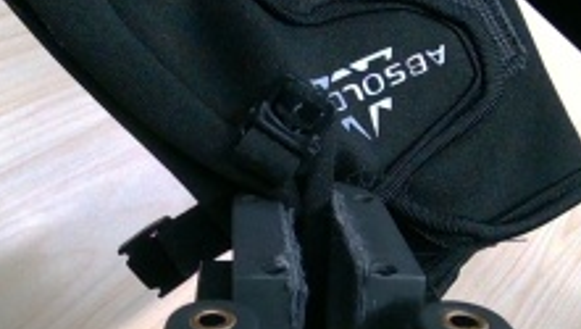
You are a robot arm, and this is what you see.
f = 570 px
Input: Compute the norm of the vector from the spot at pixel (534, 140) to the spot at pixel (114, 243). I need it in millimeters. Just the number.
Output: 180
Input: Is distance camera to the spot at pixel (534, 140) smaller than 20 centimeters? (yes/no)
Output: yes
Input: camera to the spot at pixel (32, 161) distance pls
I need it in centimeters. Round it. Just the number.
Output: 25
